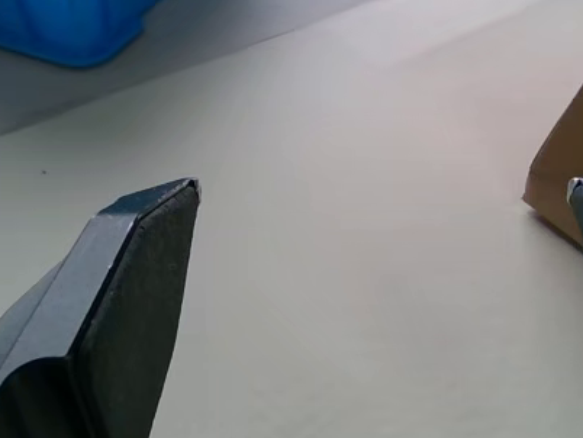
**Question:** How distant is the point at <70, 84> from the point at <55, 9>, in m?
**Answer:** approx. 0.033 m

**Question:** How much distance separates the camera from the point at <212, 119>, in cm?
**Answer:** approx. 24.2 cm

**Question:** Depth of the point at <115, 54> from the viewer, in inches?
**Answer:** approx. 10.7 in

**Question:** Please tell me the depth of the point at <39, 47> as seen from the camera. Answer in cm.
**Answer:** approx. 26.4 cm

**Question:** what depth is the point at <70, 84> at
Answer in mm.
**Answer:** approx. 257 mm

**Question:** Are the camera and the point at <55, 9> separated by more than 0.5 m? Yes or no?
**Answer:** no

